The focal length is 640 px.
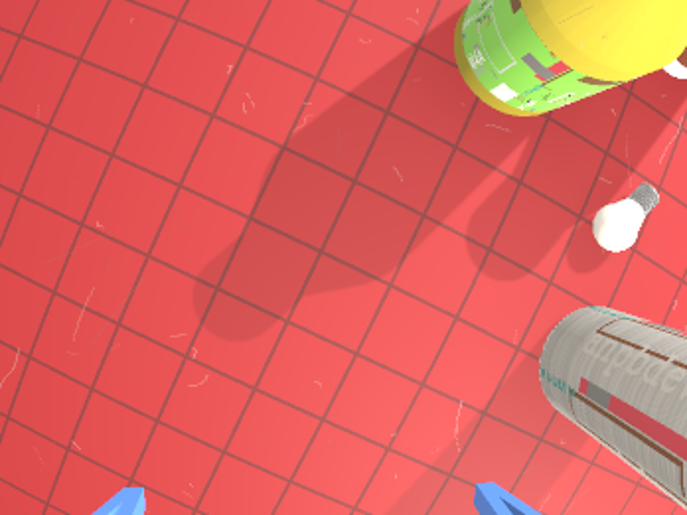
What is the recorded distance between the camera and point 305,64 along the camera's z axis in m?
0.26

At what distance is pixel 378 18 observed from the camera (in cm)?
26.5

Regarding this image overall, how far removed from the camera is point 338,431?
0.28 meters

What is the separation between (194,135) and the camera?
0.26 m
